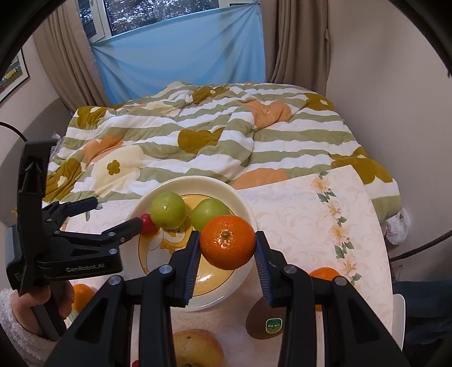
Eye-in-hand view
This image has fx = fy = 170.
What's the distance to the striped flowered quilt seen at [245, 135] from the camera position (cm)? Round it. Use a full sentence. From the viewpoint of this photo, the striped flowered quilt seen at [245, 135] is 62 cm away.
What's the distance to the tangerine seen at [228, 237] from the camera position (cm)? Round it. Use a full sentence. From the viewpoint of this photo, the tangerine seen at [228, 237] is 10 cm away.
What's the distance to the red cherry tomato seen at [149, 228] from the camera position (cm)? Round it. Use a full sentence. From the viewpoint of this photo, the red cherry tomato seen at [149, 228] is 24 cm away.
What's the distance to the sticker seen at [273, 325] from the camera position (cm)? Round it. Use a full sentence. From the viewpoint of this photo, the sticker seen at [273, 325] is 14 cm away.
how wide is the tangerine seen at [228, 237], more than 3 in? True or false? False
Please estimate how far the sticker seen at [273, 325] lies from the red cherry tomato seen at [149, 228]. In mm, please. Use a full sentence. A straight line from the sticker seen at [273, 325] to the red cherry tomato seen at [149, 228] would be 215 mm long.
